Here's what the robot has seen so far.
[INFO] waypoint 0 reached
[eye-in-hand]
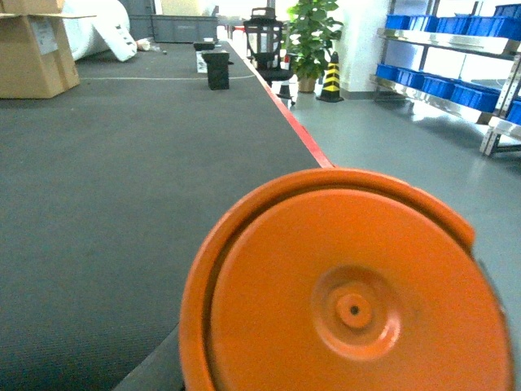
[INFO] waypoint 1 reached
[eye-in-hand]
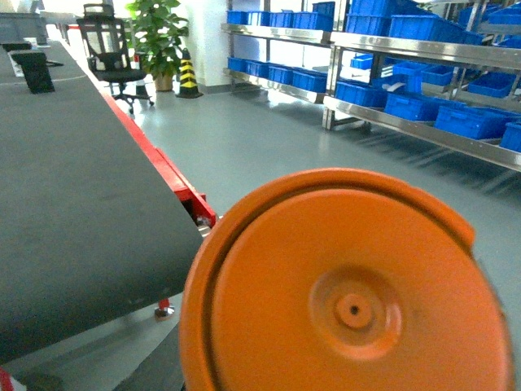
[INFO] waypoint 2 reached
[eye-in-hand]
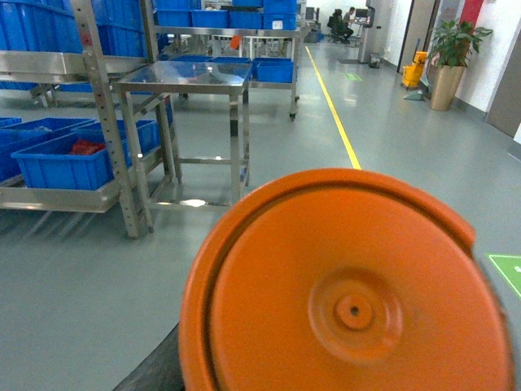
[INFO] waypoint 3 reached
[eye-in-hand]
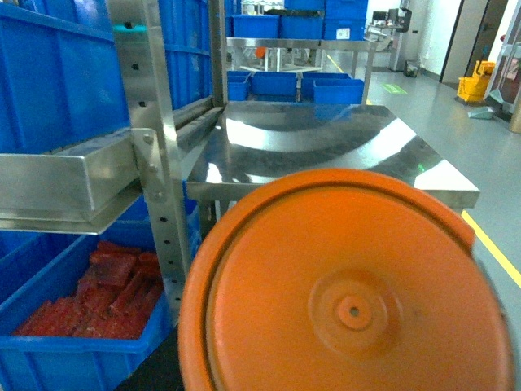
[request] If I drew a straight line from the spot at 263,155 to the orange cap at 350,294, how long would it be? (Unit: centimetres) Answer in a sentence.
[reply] Measured in 3D, the distance from the spot at 263,155 to the orange cap at 350,294 is 60.6 centimetres.
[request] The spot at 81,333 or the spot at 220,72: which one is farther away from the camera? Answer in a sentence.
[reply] Between the spot at 81,333 and the spot at 220,72, the one lying at greater depth is the spot at 220,72.
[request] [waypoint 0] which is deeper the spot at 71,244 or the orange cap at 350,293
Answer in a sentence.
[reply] Comparing the orange cap at 350,293 and the spot at 71,244, the more distant object is the spot at 71,244.
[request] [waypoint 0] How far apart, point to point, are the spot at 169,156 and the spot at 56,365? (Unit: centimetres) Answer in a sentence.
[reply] The 3D distance between the spot at 169,156 and the spot at 56,365 comes to 48.6 centimetres.
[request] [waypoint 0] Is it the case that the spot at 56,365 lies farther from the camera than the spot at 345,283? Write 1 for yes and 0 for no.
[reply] 1
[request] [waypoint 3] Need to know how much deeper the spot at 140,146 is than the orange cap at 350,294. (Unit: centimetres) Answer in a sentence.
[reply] The extra depth of the spot at 140,146 over the orange cap at 350,294 is 34.1 centimetres.
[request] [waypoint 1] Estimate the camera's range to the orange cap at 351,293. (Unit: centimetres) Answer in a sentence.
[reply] The orange cap at 351,293 is at a depth of 7.4 centimetres.
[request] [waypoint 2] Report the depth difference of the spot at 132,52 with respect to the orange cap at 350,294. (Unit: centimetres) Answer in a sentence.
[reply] From the viewpoint, the spot at 132,52 is farther than the orange cap at 350,294 by approximately 164.9 centimetres.
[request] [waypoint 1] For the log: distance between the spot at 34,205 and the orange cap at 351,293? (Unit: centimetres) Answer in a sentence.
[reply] The distance separating the spot at 34,205 and the orange cap at 351,293 is roughly 61.4 centimetres.
